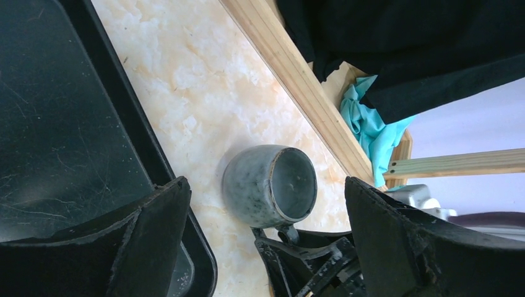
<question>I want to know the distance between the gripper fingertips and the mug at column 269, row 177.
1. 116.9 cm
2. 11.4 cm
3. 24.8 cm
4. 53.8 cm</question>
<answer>2. 11.4 cm</answer>
